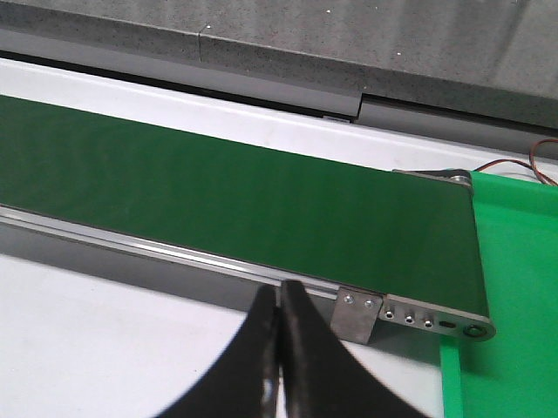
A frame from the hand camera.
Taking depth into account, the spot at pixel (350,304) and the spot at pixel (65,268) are 262 mm apart.
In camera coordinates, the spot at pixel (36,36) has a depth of 610 mm.
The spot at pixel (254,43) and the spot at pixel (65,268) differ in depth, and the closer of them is the spot at pixel (65,268).
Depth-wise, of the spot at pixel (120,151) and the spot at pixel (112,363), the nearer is the spot at pixel (112,363).
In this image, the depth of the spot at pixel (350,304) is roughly 333 mm.
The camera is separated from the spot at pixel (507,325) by 385 mm.
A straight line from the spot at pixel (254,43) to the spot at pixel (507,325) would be 427 mm long.
